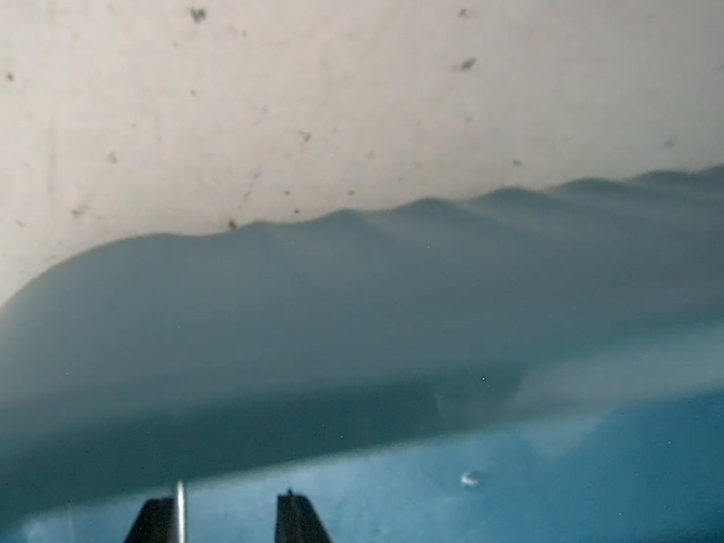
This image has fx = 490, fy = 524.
Input: Which is closer to where the photo was taken from, point column 318, row 31 or point column 619, row 526?
Output: Point column 318, row 31
Input: Depth comparison between point column 614, row 505 and point column 539, row 42: which is farther?
Output: Point column 614, row 505
Input: What is the depth value of point column 222, row 226 (centimetres)?
Output: 9.0cm
Input: Can you tell me which is farther away, point column 519, row 541 or point column 108, row 28?
Output: Point column 519, row 541
Input: Estimate how far point column 108, row 28 lies from point column 519, row 541 in the physical scene. Report lengths in centimetres.
Output: 15.7cm
